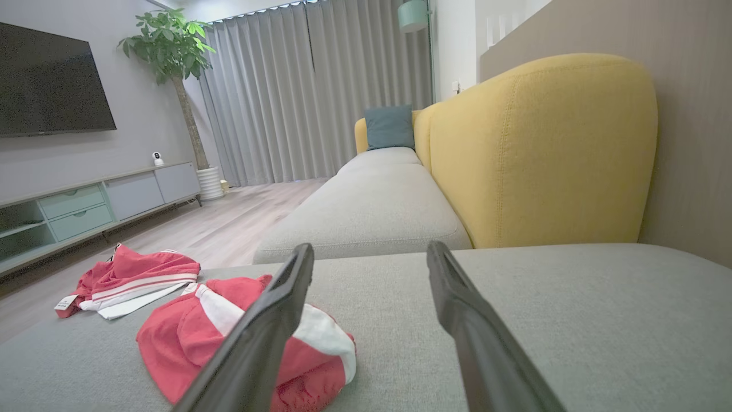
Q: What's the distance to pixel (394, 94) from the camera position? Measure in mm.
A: It's about 3516 mm away.
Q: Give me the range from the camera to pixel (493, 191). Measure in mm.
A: Looks like 575 mm.
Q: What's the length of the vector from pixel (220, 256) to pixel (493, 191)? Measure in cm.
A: Looks like 153.9 cm.
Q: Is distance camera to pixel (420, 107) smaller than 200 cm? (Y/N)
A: N
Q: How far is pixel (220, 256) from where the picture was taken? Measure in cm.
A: The depth is 162.2 cm.
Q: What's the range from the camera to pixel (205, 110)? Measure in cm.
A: Approximately 372.2 cm.
